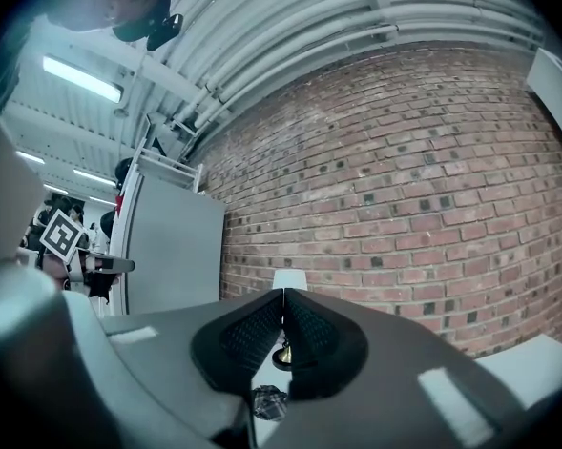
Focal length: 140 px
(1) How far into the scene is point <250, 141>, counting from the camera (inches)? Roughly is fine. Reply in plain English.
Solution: Along the camera's viewing axis, point <250, 141> is 39 in out.
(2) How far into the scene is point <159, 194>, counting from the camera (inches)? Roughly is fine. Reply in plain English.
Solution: Along the camera's viewing axis, point <159, 194> is 22 in out.
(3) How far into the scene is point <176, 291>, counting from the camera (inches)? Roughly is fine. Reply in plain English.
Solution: Along the camera's viewing axis, point <176, 291> is 23 in out.
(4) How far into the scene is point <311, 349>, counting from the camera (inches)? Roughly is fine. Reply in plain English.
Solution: Along the camera's viewing axis, point <311, 349> is 3 in out.
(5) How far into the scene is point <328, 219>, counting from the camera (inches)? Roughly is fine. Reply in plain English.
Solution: Along the camera's viewing axis, point <328, 219> is 22 in out.
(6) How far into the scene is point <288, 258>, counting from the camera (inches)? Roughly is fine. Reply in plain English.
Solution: Along the camera's viewing axis, point <288, 258> is 25 in out.
